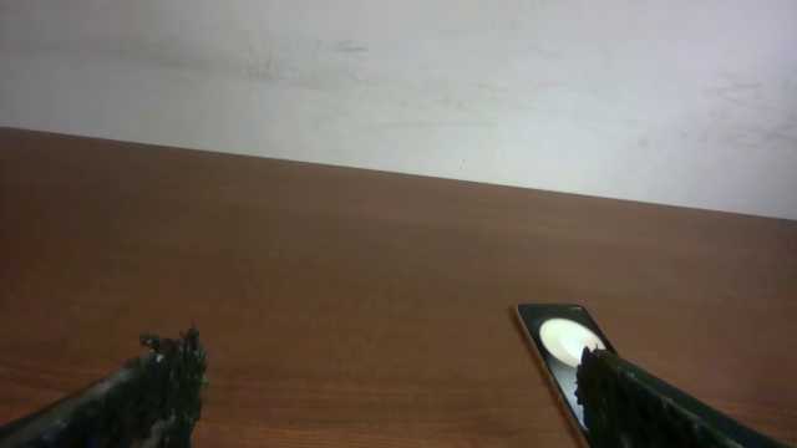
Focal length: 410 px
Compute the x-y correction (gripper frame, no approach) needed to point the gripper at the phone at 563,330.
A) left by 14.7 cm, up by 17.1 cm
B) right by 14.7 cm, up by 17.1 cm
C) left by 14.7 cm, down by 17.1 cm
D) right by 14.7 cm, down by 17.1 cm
D
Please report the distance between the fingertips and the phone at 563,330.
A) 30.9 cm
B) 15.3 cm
A
